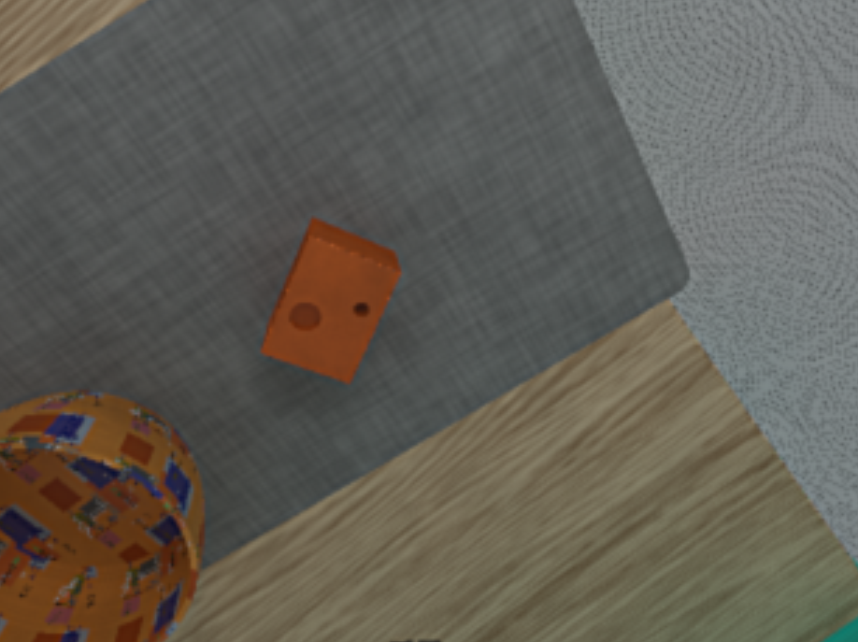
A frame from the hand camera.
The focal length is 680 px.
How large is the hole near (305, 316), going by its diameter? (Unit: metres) roughly 0.02 metres
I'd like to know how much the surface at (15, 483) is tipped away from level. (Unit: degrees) roughly 0 degrees
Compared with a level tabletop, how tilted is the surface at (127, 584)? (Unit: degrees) roughly 75 degrees
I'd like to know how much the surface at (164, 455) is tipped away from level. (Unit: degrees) roughly 82 degrees
